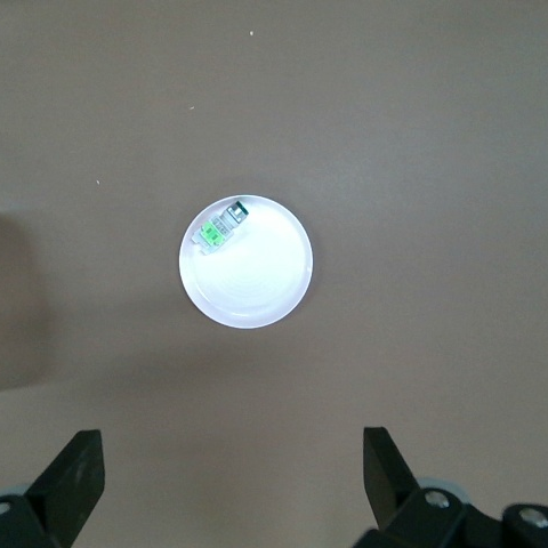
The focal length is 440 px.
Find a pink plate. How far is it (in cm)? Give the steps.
Pixel: (249, 284)
Opposite edges: (198, 214), (293, 309)
Apparent span = sqrt((293 - 198)^2 + (309 - 214)^2) = 134 px
Physical span ≈ 18.5 cm
Depth = focal length * physical span / apparent span = 440 * 18.5 / 134 = 60.7 cm
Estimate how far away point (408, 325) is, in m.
0.631
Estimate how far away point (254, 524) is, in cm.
66.8
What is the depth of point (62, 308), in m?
0.641
